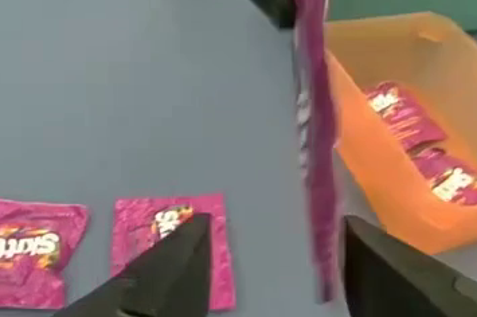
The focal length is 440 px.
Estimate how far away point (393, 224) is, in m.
0.287
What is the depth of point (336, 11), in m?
0.398
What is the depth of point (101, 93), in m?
0.363
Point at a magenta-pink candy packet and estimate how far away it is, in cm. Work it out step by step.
Location: (414, 128)
Endpoints: (376, 86), (427, 143)
Size in pixels = √((427 − 376)² + (143 − 86)²) = 76 px
Actual size ≈ 6.7 cm
Depth = focal length × actual size ÷ size in pixels = 440 × 6.7 ÷ 76 = 38.8 cm
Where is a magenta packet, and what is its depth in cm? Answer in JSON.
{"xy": [11, 239], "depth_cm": 25.9}
